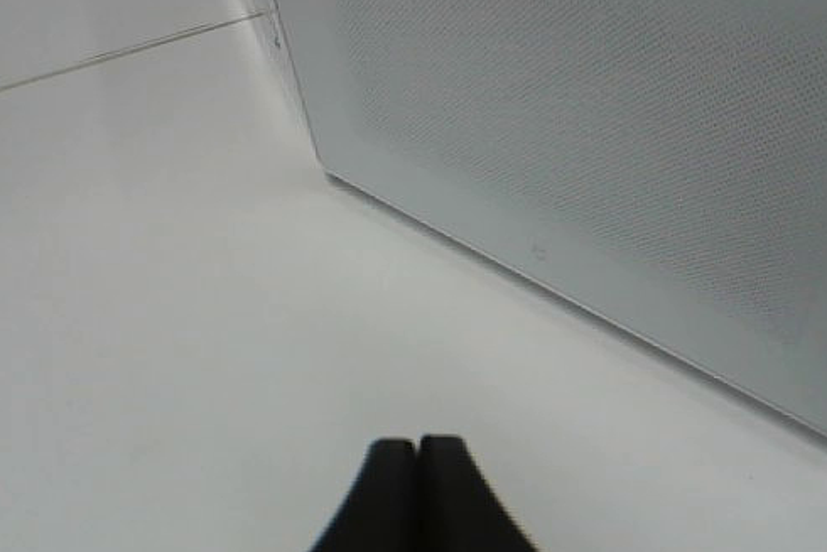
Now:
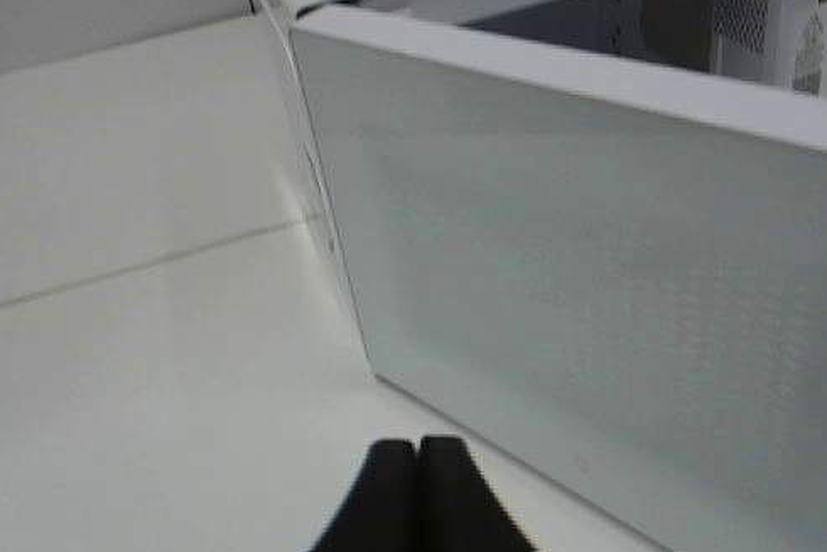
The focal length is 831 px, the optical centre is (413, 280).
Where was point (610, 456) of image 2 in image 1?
[570, 244]
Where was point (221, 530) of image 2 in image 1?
[175, 332]
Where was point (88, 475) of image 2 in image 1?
[32, 282]
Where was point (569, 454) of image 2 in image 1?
[529, 246]
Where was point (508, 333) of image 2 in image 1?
[467, 118]
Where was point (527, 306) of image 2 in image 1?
[487, 85]
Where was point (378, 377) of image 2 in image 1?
[330, 177]
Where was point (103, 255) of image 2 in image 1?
[29, 57]
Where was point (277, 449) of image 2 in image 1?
[229, 253]
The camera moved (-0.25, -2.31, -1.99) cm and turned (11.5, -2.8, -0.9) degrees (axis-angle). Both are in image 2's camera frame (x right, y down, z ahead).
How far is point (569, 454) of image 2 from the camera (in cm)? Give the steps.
In image 1: (529, 246)
Lens distortion: small
Corrected for the turn = (529, 246) rotated by (-11.5, 2.8, 0.9) degrees = (572, 417)
Shift in y = 417 − 454 = -37 px
Pixels from centre = 417 − 280 = 137 px
Depth = (focal length × move down − pixels from centre × move ahead) / shift = (831 × (-2.31) − 137 × (-1.99)) / (-37) = (-1919.61 − (-272.63)) / (-37) = -1646.98 / (-37) = 44.5 cm
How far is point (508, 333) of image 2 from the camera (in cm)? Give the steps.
In image 1: (467, 118)
Lens distortion: small
Corrected for the turn = (467, 118) rotated by (-11.5, 2.8, 0.9) degrees = (508, 288)
Shift in y = 288 − 333 = -45 px
Pixels from centre = 288 − 280 = 8 px
Depth = (focal length × move down − pixels from centre × move ahead) / shift = (831 × (-2.31) − 8 × (-1.99)) / (-45) = (-1919.61 − (-15.92)) / (-45) = -1903.69 / (-45) = 42.3 cm
